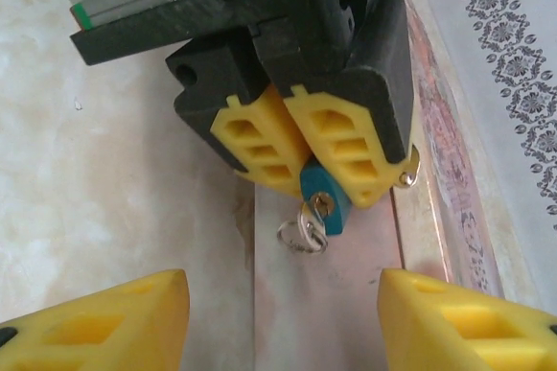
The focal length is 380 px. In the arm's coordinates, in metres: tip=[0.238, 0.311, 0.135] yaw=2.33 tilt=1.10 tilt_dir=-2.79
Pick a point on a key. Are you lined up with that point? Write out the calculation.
Key: pixel (308, 228)
Going straight down, the gripper lands at: (121, 319)
Gap right in the picture ~ 0.019 m
Gap up in the picture ~ 0.022 m
Picture right, in the arm's axes = (cos(yaw), sin(yaw)) = (cos(2.33), sin(2.33)) = (-0.688, 0.725)
Picture up, in the arm's axes = (-sin(yaw), cos(yaw)) = (-0.725, -0.688)
Move = gap right * picture right + gap up * picture up = 0.019 * (-0.688, 0.725) + 0.022 * (-0.725, -0.688) = (-0.029, -0.001) m
New position = tip + move = (0.238, 0.311) + (-0.029, -0.001) = (0.209, 0.310) m
Length of the move = sqrt((-0.029)**2 + (-0.001)**2) = 0.029 m
Lined up (within 0.02 m)? 0.029 >= 0.02, so no
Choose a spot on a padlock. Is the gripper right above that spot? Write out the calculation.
Padlock: pixel (322, 199)
Going straight down, the gripper lands at: (121, 319)
Gap right in the picture ~ 0.018 m
Gap up in the picture ~ 0.029 m
Picture right, in the arm's axes = (cos(yaw), sin(yaw)) = (cos(2.33), sin(2.33)) = (-0.688, 0.725)
Picture up, in the arm's axes = (-sin(yaw), cos(yaw)) = (-0.725, -0.688)
Move = gap right * picture right + gap up * picture up = 0.018 * (-0.688, 0.725) + 0.029 * (-0.725, -0.688) = (-0.033, -0.007) m
New position = tip + move = (0.238, 0.311) + (-0.033, -0.007) = (0.205, 0.304) m
Length of the move = sqrt((-0.033)**2 + (-0.007)**2) = 0.034 m
Lined up (within 0.02 m)? 0.034 >= 0.02, so no
